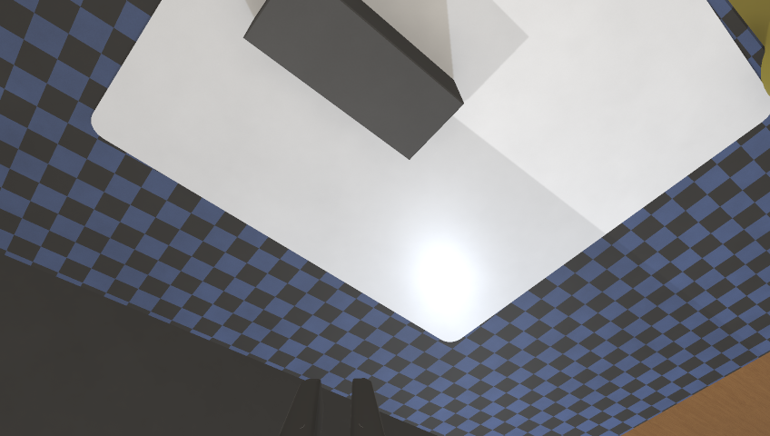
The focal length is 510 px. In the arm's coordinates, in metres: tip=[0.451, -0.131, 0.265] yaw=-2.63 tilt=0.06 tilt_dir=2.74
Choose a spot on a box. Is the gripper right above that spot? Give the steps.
Box: at (359, 67)
Spot straight below the gripper: (346, 57)
Gap right in the image ≈ 0.007 m
Gap up in the image ≈ -0.008 m
Image right, in the arm's axes = (cos(yaw), sin(yaw)) = (cos(-2.63), sin(-2.63)) = (-0.872, -0.490)
Image up, in the arm's axes = (-sin(yaw), cos(yaw)) = (0.490, -0.872)
Move = gap right × image right + gap up × image up = 0.007 × (-0.872, -0.490) + (-0.008) × (0.490, -0.872) = (-0.010, 0.004) m
Target = tip + move = (0.451, -0.131) + (-0.010, 0.004) = (0.441, -0.127) m
Distance to move = √((-0.010)² + 0.004²) = 0.011 m
Lined up (within 0.02 m)? 0.011 < 0.02, so yes
